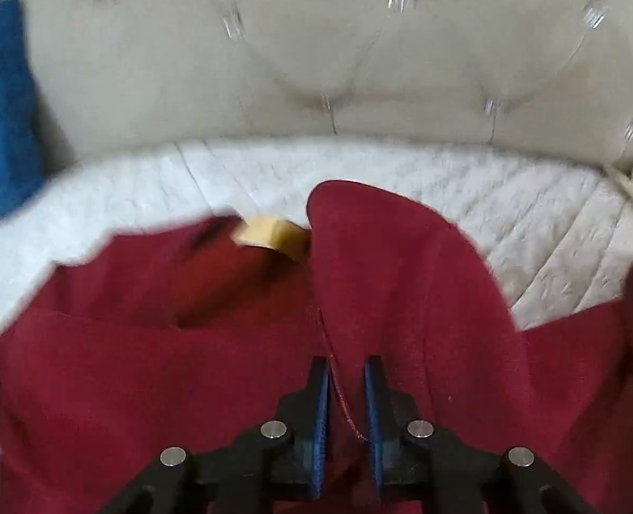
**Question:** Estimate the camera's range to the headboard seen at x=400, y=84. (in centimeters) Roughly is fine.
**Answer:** 24cm.

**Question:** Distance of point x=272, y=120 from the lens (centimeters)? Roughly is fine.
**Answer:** 30cm.

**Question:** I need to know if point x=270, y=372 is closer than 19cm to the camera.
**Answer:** Yes.

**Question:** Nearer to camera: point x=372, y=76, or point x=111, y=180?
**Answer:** Point x=372, y=76.

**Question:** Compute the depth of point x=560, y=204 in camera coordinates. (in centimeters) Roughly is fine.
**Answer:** 20cm.

